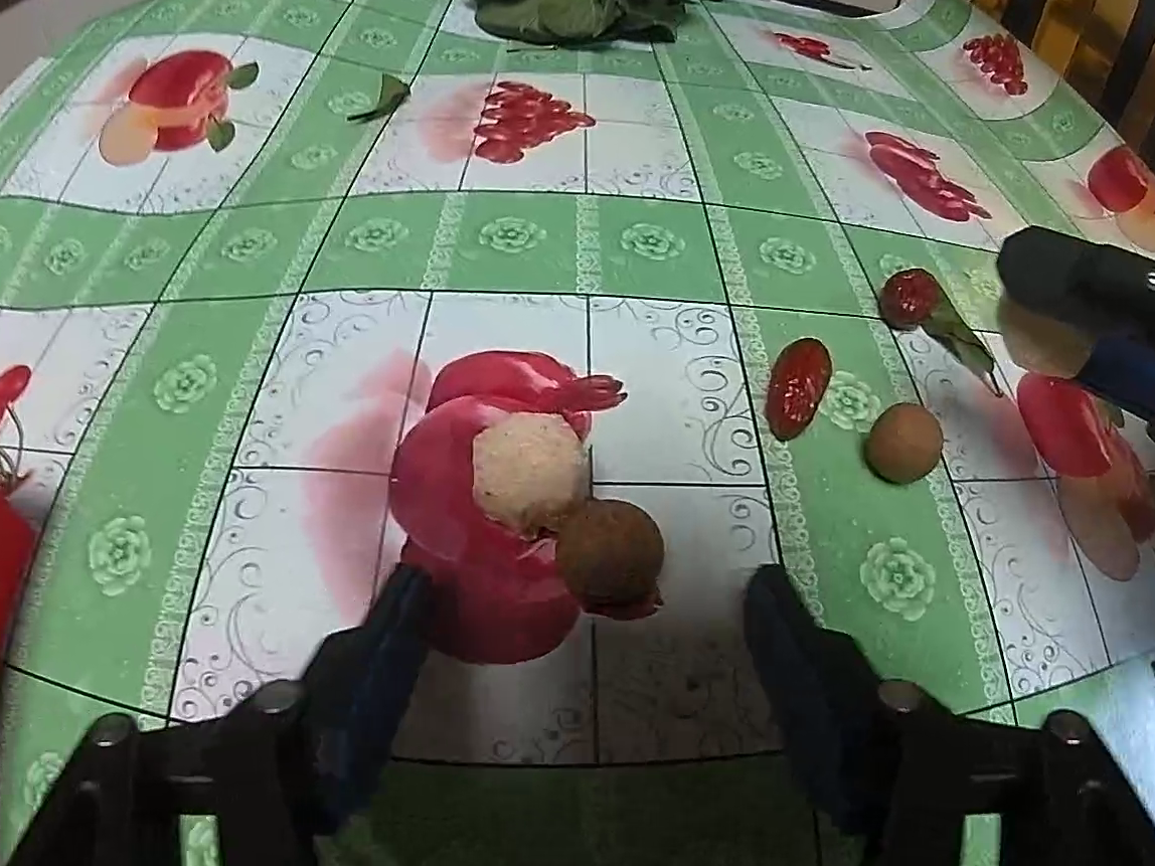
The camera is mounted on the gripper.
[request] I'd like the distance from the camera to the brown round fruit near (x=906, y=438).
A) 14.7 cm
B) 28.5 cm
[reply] A
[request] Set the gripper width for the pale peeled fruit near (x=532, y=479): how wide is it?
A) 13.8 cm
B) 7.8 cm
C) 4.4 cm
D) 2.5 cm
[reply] D
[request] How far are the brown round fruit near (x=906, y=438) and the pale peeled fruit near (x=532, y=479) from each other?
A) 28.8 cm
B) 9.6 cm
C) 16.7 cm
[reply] B
